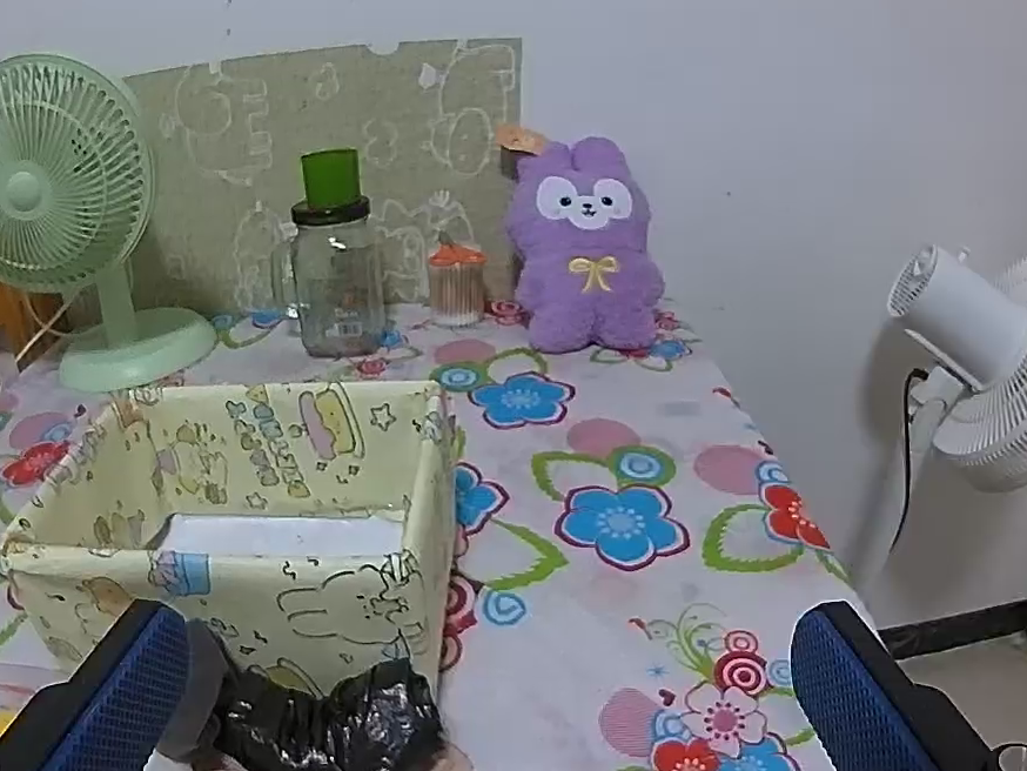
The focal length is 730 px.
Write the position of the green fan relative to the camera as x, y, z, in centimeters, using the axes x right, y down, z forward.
(-35.7, -18.1, 48.9)
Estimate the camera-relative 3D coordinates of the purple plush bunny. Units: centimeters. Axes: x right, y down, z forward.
(9.0, -10.5, 63.8)
